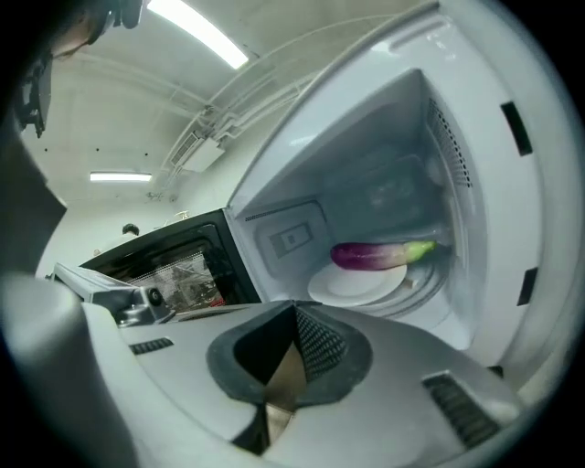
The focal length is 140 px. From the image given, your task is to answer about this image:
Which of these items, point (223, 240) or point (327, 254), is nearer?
point (223, 240)

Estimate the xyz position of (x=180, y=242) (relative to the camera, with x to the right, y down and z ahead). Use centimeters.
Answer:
(-19.1, 2.1, 19.3)

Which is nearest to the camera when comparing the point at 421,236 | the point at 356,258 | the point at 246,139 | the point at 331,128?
the point at 331,128

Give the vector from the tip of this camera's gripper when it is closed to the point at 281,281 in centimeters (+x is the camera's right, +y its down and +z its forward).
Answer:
(-1.9, 5.2, 16.1)

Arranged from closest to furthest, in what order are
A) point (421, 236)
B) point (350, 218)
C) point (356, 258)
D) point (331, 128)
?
point (331, 128)
point (356, 258)
point (421, 236)
point (350, 218)

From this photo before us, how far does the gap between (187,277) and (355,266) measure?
0.924 feet

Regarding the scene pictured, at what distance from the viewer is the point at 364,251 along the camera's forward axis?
18.9 centimetres

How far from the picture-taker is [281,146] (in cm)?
10.5

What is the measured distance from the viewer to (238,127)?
1.938m

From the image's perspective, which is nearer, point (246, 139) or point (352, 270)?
point (352, 270)

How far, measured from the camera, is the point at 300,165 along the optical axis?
0.378ft

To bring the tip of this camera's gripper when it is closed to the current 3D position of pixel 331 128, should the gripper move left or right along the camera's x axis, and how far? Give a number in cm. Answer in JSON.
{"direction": "right", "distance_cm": 3.1}

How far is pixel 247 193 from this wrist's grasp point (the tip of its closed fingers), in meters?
0.132

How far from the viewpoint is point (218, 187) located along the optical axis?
2.840 m

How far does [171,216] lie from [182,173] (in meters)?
1.579

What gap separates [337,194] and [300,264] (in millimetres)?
208

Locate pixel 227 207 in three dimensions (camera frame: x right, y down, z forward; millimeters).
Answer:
(-122, -41, 236)

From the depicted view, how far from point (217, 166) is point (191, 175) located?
109.6cm

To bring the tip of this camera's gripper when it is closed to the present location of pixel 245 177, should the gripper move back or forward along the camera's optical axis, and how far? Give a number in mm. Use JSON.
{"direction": "forward", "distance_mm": 54}

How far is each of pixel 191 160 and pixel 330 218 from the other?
10.270ft

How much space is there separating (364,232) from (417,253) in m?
0.211

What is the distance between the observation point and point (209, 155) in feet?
7.683

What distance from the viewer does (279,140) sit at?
0.338 ft

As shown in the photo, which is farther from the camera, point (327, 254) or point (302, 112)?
point (327, 254)

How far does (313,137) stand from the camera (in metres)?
0.082

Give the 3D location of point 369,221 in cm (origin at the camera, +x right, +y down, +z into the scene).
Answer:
(19.2, -2.2, 32.0)

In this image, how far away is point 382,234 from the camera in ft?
1.009
